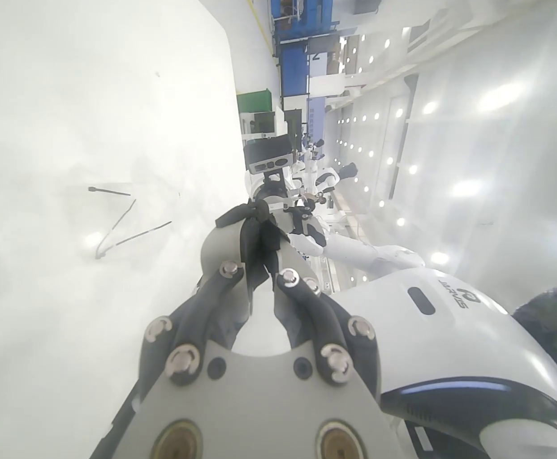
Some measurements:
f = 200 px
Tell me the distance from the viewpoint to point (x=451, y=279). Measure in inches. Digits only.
17.7

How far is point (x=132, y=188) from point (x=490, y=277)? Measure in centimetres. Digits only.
561.9

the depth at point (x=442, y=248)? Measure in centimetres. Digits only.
478.1

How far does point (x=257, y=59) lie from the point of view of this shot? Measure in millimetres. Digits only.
3369

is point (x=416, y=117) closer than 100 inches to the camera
no

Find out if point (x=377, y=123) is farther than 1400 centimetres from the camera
no

